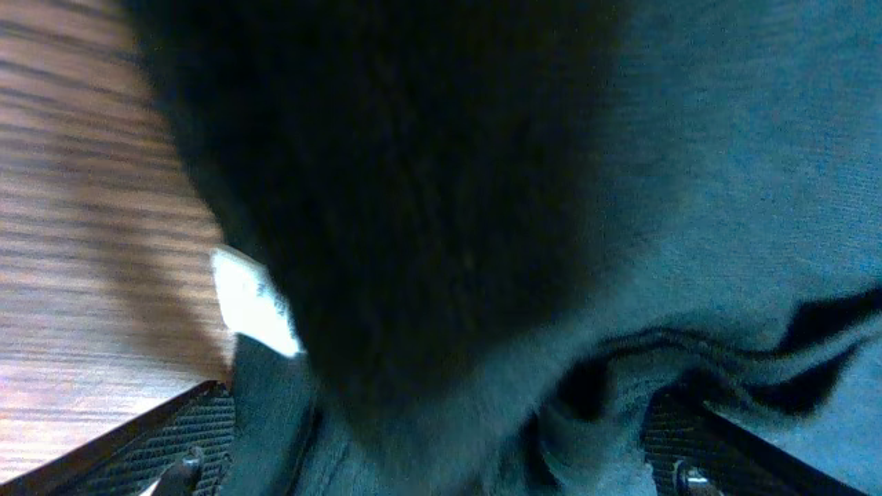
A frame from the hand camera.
distance gripper fingertips→the white label near (x=255, y=314)?
(A) 23 millimetres (B) 143 millimetres (C) 42 millimetres (D) 78 millimetres
C
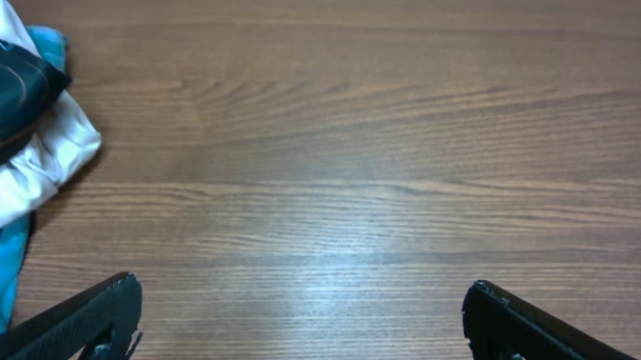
distance gripper fingertips→the white garment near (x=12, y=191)?
(A) 123 millimetres (B) 578 millimetres (C) 266 millimetres
C
